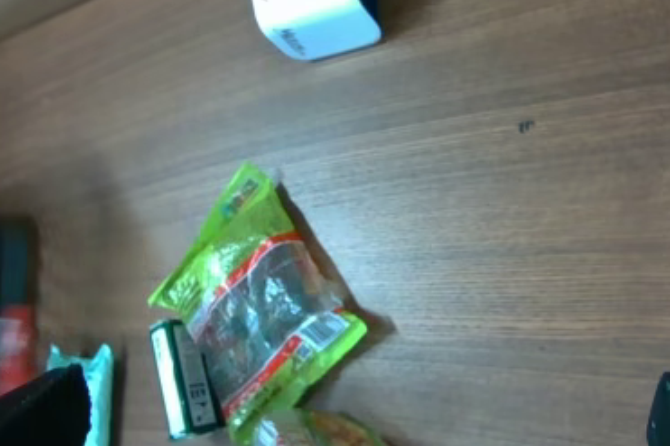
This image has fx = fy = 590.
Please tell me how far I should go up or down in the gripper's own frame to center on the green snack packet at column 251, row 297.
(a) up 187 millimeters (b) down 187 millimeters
b
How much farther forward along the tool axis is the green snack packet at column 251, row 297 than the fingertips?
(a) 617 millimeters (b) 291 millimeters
b
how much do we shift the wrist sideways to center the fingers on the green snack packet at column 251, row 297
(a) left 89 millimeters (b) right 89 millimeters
a
